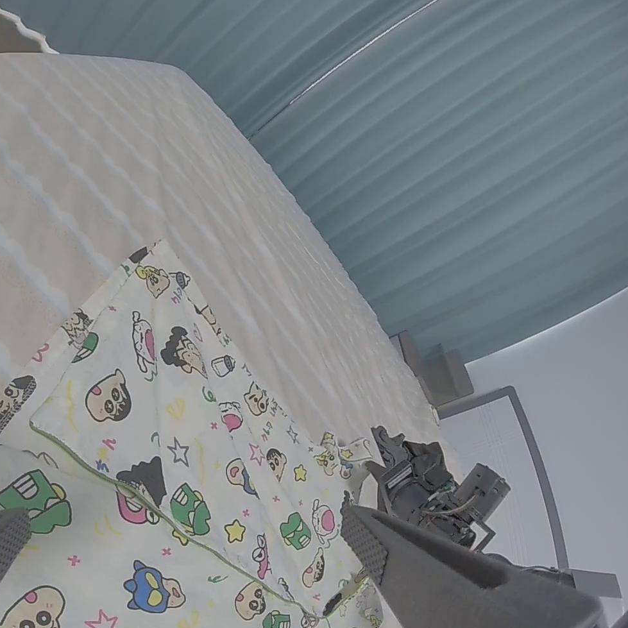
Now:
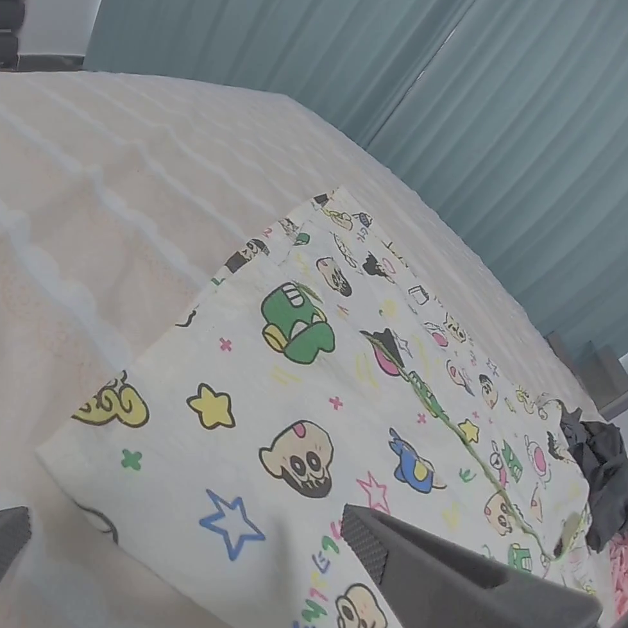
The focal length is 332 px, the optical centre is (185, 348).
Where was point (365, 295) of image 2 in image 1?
[147, 405]
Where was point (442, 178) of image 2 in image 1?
[323, 177]
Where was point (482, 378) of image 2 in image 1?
[271, 453]
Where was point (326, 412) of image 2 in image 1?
[64, 570]
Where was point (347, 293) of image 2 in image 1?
[123, 415]
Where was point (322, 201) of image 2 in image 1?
[140, 257]
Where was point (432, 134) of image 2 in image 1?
[324, 133]
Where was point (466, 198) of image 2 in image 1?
[342, 201]
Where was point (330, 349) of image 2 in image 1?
[66, 523]
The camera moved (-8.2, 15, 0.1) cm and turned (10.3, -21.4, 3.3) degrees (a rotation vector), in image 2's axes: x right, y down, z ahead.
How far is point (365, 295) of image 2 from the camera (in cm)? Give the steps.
Match in image 1: (147, 405)
Lens distortion: too large to triangulate
Depth ≈ 26.9 cm
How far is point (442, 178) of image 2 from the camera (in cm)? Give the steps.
Match in image 1: (323, 177)
Lens distortion: too large to triangulate
Depth ≈ 107.3 cm
